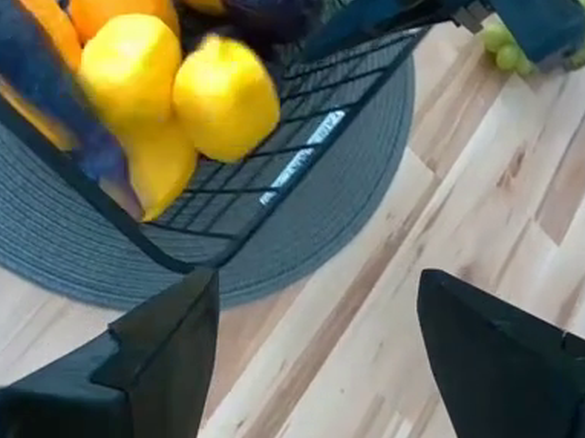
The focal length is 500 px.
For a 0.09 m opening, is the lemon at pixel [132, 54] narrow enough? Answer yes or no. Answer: Yes.
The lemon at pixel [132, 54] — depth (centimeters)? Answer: 23.8 cm.
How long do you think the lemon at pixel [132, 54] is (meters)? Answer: 0.062 m.
